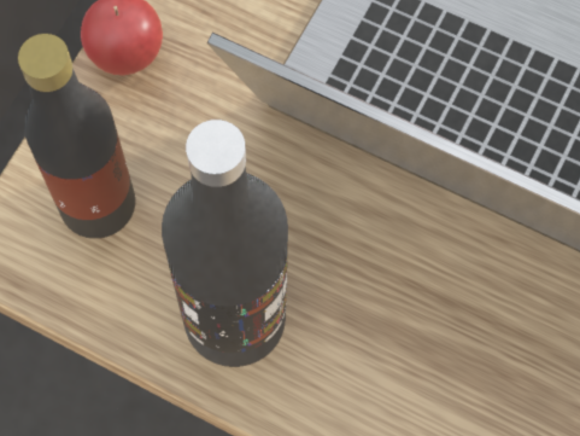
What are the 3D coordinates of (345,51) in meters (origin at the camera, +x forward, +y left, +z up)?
(0.955, -0.044, 0.132)

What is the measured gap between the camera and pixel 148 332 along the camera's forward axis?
0.882 m

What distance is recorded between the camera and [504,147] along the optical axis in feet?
3.038

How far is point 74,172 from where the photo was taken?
2.595 feet

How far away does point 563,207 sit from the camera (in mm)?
701

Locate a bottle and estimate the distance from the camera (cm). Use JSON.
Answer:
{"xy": [227, 251], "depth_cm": 67.9}

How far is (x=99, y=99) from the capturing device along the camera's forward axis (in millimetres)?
782

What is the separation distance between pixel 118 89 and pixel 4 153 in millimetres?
831

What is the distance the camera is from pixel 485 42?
95.9cm

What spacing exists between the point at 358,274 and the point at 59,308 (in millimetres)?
226

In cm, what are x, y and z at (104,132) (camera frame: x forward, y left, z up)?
(78.1, 12.2, 5.6)

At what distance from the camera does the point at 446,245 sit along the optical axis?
2.986ft

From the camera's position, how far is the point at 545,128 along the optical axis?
0.932 metres

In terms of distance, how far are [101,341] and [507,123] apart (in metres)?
0.351

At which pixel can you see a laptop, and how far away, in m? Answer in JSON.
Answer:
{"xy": [526, 91], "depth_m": 0.945}
